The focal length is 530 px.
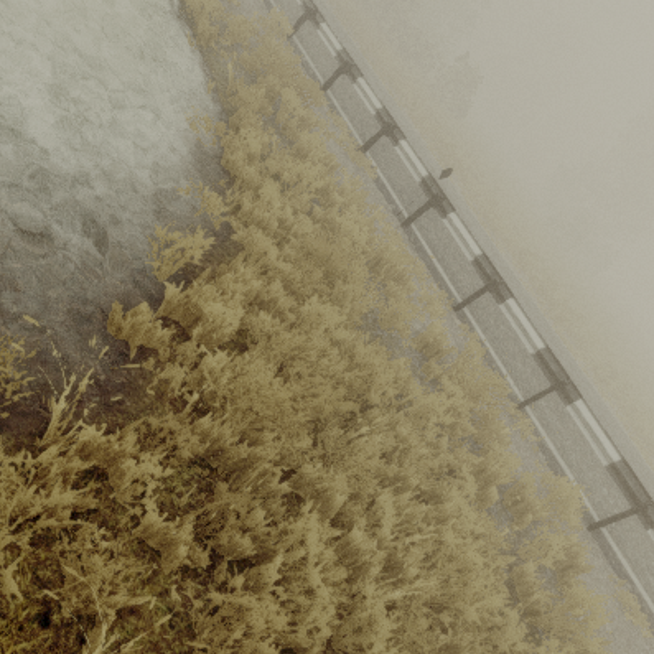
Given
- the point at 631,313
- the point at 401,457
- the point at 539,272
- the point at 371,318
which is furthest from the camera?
the point at 631,313

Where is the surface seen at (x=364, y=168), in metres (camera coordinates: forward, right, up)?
(10.68, 0.73, 3.18)

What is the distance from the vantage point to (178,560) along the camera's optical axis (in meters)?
2.88

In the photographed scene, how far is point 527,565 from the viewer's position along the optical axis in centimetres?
554

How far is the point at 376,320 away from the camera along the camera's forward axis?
22.9 ft

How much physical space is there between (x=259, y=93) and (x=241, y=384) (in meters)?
5.96

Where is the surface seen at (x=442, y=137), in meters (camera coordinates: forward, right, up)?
(22.26, 4.72, 7.88)

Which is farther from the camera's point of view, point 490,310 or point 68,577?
point 490,310

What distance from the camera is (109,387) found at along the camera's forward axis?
3433mm

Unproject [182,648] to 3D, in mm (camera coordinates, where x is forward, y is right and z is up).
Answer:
(2811, -793, -1740)

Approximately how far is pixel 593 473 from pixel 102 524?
8951mm

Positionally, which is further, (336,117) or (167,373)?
(336,117)

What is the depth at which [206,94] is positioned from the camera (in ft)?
25.2

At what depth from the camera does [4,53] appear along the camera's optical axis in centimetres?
489

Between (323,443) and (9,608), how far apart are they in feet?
9.47

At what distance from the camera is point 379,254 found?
7690 mm

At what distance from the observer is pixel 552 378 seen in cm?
889

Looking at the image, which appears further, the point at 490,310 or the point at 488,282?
the point at 490,310

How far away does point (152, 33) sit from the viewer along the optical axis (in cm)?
779

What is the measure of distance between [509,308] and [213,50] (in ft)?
21.9

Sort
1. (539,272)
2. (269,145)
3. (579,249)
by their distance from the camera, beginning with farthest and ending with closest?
(579,249) → (539,272) → (269,145)

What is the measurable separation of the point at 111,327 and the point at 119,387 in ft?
1.57

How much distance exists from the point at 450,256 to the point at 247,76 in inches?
208
